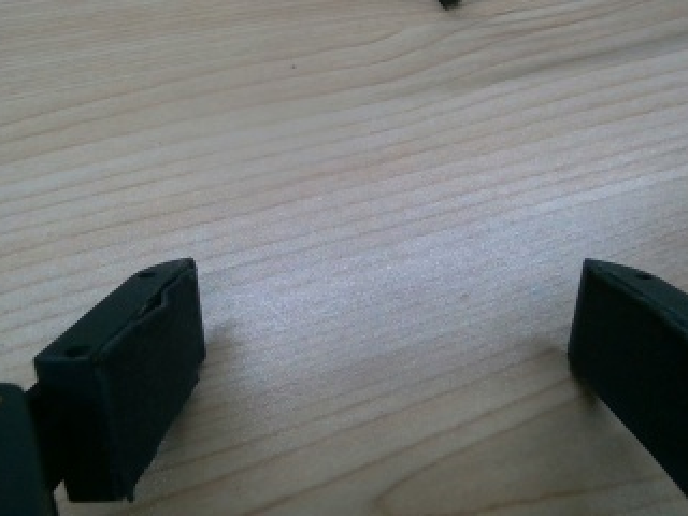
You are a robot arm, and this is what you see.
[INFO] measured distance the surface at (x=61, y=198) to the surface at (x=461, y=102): 0.12 meters.
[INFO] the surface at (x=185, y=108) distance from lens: 0.14 meters.
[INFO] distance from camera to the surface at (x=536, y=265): 0.11 meters.
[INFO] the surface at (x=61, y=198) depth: 0.12 meters.
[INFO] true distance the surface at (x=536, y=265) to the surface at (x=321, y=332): 0.05 meters.
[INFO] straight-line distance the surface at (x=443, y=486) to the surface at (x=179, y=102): 0.12 meters.
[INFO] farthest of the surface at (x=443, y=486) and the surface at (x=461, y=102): The surface at (x=461, y=102).
